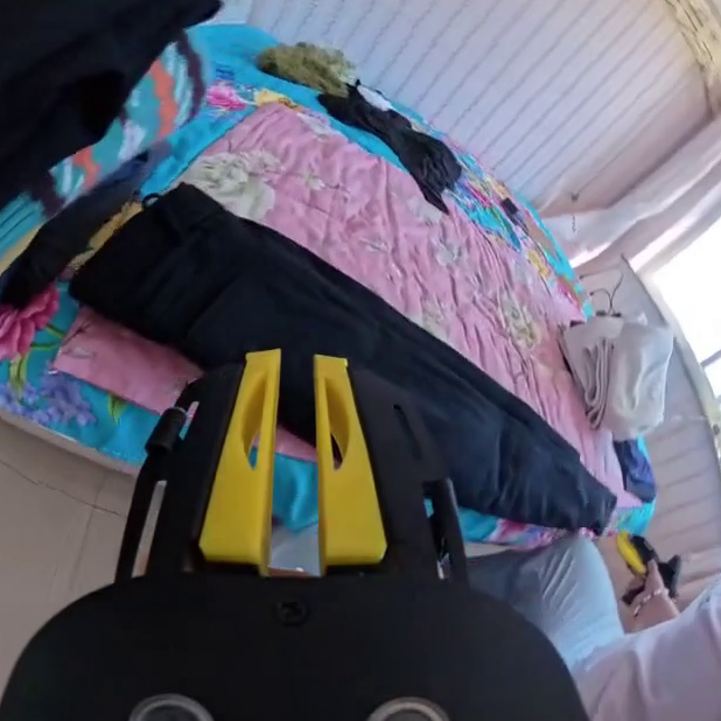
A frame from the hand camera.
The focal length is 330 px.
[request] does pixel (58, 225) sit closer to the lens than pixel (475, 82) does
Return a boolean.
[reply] true
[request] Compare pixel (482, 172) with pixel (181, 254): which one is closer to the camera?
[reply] pixel (181, 254)
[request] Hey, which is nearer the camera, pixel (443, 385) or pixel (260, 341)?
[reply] pixel (260, 341)
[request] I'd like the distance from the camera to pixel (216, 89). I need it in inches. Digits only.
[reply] 22.8
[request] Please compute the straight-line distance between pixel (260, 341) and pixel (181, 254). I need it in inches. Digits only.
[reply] 4.5
